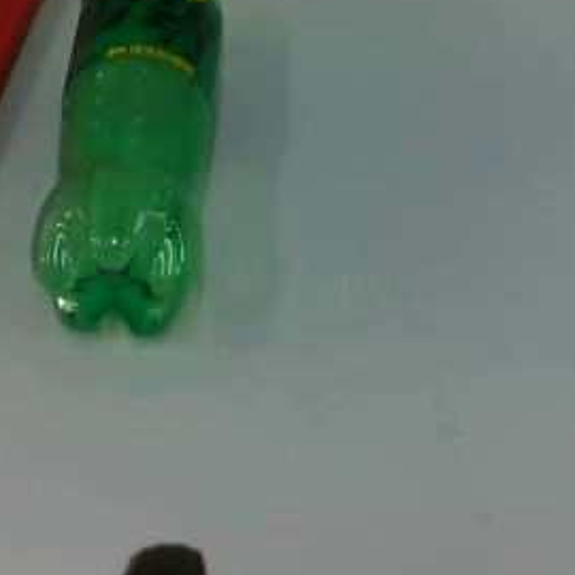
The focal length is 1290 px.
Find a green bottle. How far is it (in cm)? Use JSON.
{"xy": [118, 231], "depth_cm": 46.2}
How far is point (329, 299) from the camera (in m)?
0.500
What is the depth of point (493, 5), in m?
0.614
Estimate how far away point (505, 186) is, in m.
0.538
